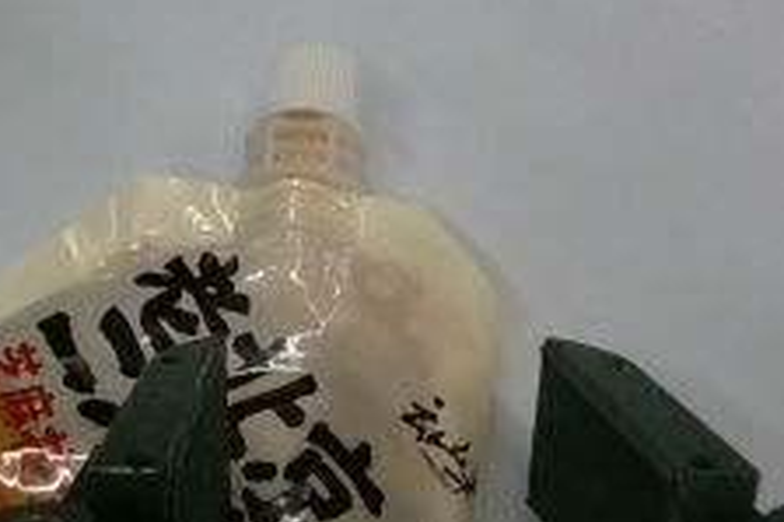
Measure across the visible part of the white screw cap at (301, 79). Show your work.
Real size ≈ 1.6 cm
Opposite edges: (270, 75), (357, 86)
Size in the image = √((357 − 270)² + (86 − 75)²) = 88 px
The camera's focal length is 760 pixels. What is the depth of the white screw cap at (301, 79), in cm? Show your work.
Distance from the camera = focal length × real size / size in the image = 760 × 1.6 / 88 = 13.8 cm
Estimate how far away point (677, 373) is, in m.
0.123
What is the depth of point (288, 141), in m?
0.129
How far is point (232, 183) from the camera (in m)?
0.146
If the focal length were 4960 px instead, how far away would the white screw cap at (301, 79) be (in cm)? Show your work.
Distance from the camera = focal length × real size / size in the image = 4960 × 1.6 / 88 = 90.2 cm
